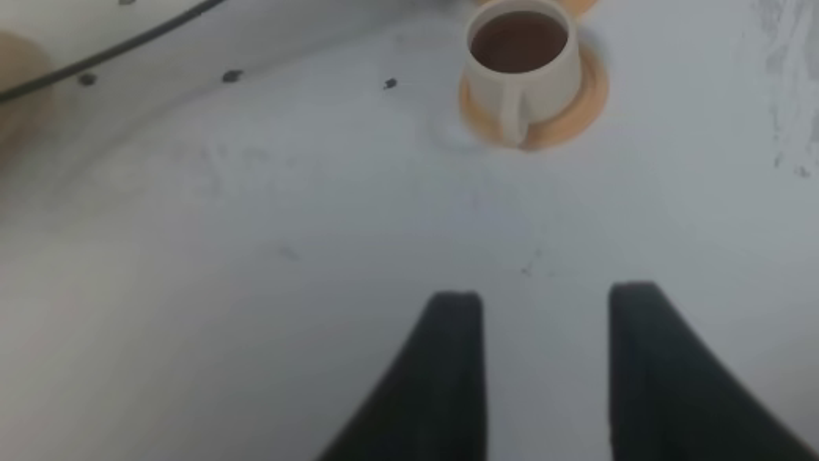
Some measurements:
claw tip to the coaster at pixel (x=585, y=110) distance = 331 millimetres
